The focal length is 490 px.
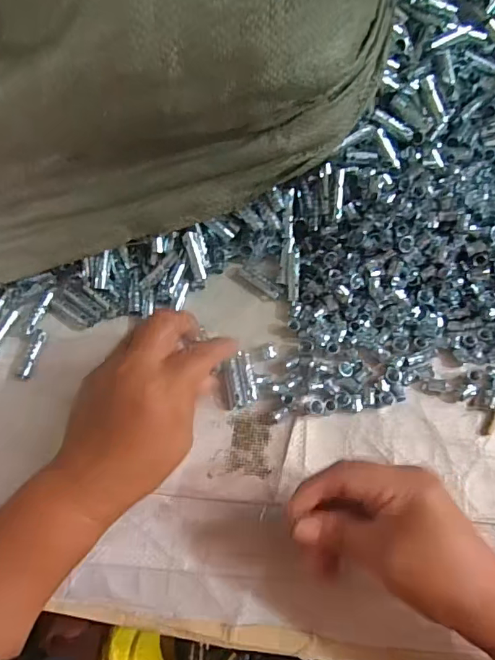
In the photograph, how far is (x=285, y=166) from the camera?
35.1 centimetres

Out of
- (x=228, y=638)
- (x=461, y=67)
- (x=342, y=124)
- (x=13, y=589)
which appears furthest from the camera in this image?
(x=461, y=67)

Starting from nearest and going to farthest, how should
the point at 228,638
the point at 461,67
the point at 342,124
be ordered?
the point at 228,638 < the point at 342,124 < the point at 461,67

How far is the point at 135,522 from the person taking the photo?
1.095ft

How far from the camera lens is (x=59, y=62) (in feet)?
0.763

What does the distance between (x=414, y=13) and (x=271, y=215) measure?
0.208m

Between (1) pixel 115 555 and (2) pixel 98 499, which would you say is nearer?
(2) pixel 98 499

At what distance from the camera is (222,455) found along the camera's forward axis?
1.160 feet

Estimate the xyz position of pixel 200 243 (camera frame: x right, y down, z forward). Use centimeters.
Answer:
(-3.8, -6.9, 39.4)

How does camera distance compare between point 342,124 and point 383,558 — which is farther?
point 342,124

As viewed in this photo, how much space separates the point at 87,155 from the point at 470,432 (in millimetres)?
327

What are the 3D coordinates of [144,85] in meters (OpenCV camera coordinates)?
(-0.053, -0.126, 0.253)

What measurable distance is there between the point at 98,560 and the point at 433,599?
0.210 meters

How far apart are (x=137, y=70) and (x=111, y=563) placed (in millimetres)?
299

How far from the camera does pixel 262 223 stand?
39.0 cm

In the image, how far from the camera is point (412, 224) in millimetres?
365

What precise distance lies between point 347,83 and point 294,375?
8.07 inches

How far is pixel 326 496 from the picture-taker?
0.278 m

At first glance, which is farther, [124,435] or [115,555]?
[115,555]

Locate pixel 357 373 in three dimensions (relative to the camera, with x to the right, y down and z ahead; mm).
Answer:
(83, 33, 368)

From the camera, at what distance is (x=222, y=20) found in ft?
0.781

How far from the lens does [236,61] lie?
0.838 feet

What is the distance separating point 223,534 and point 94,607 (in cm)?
9.4
